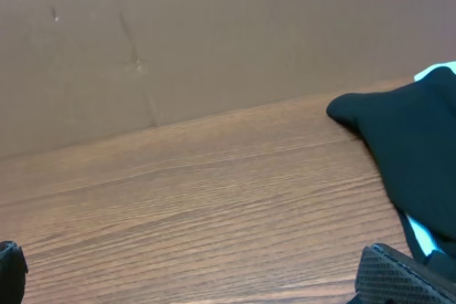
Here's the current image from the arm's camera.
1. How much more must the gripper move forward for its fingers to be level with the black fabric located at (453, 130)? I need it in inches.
11.0 in
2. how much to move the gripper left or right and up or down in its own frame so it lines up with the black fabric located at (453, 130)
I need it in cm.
right 28.1 cm; down 8.9 cm
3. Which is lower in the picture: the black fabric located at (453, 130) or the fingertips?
the fingertips
